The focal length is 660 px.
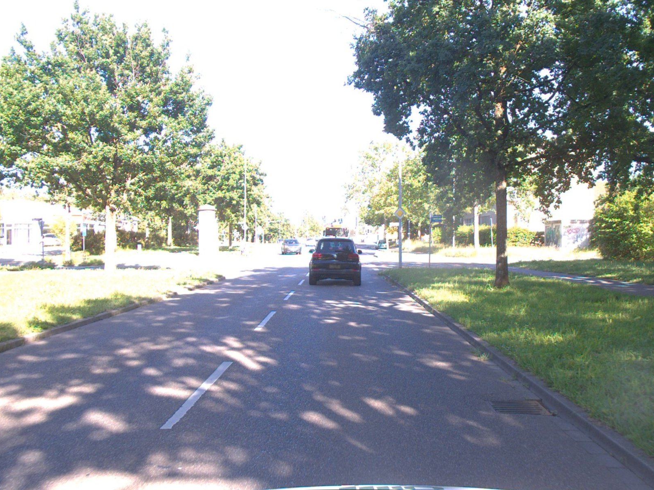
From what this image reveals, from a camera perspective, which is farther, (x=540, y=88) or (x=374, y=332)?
(x=540, y=88)

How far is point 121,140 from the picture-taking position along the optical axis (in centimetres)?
2681

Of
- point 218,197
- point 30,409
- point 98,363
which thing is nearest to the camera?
point 30,409

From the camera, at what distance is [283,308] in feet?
50.0

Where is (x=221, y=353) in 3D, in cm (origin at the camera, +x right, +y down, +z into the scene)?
(-145, 143, 918)

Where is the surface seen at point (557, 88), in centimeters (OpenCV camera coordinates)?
(646, -418, 1822)

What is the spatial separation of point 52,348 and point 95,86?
59.9ft

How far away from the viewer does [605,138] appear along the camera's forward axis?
20458 millimetres

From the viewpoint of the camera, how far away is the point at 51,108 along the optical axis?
81.2ft

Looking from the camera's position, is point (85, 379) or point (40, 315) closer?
point (85, 379)

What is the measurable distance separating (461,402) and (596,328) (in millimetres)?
4517

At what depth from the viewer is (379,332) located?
1119cm

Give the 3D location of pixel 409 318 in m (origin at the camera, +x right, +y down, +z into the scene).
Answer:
(1.68, 1.43, 13.41)

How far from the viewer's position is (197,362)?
8.51 m

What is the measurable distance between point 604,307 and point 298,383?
8523 millimetres

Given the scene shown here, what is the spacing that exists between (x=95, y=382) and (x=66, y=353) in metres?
2.32

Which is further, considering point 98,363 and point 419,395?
point 98,363

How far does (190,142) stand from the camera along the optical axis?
3036 cm

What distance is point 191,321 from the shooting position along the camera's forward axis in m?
13.1

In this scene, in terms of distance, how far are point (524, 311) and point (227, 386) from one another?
663 cm

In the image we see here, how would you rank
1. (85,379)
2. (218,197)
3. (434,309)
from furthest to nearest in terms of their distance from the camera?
(218,197)
(434,309)
(85,379)

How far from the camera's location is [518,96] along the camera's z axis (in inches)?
784

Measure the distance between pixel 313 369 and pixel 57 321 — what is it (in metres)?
6.45
